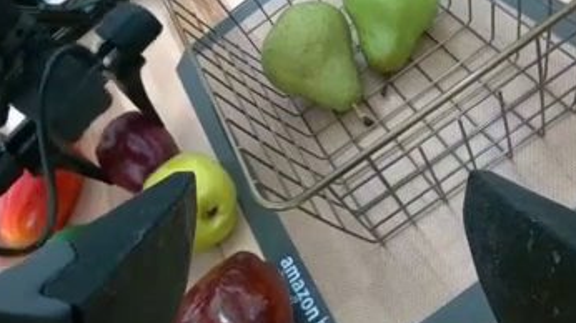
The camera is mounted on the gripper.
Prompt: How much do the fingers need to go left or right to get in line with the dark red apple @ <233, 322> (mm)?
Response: It comes to 41 millimeters to the left.

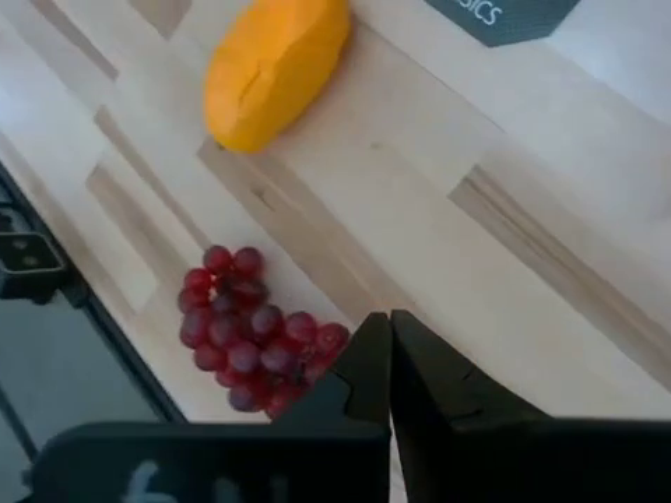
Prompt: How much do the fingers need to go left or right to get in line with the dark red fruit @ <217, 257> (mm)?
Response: It comes to 89 millimeters to the left.

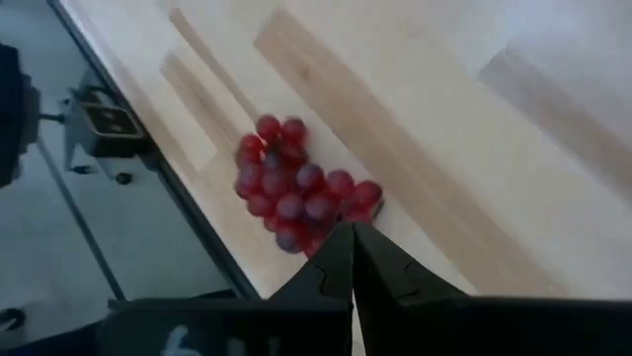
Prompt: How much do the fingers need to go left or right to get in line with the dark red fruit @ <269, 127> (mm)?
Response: It comes to 49 millimeters to the left.

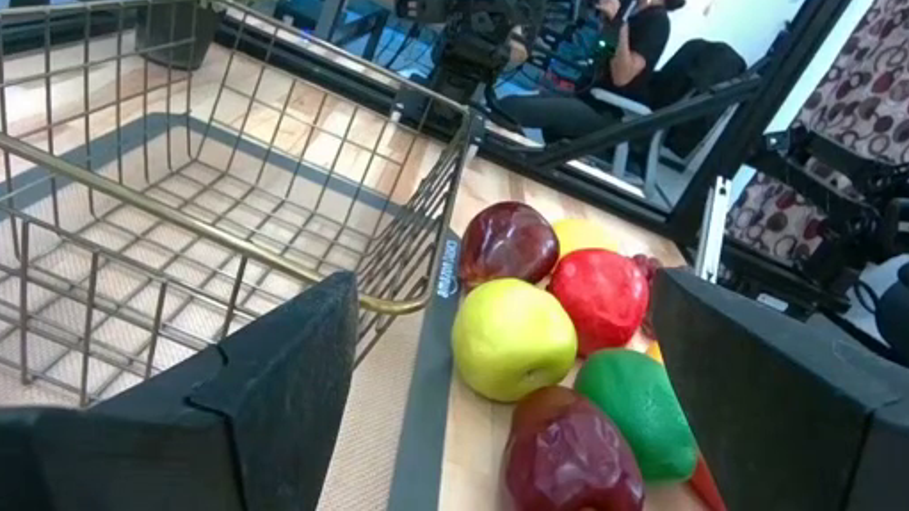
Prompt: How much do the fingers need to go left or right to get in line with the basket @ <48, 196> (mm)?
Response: It comes to 250 millimeters to the left.

